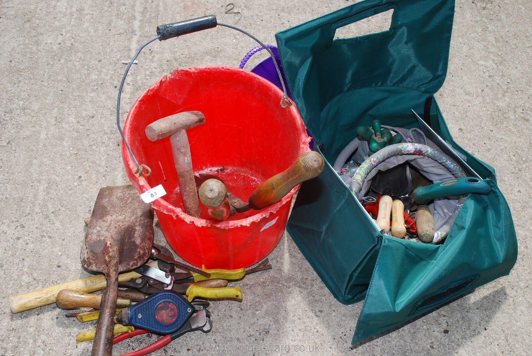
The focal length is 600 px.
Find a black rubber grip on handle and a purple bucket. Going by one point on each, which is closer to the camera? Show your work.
Black rubber grip on handle: at (185, 27), depth ≈ 88.5 cm
Purple bucket: at (267, 67), depth ≈ 113.5 cm
Depths: 88.5 < 113.5
Closer to the camera: black rubber grip on handle
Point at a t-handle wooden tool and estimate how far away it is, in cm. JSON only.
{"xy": [180, 151], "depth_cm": 98.7}
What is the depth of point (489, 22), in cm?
153.6
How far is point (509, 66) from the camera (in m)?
1.449
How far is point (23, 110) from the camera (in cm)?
128.2
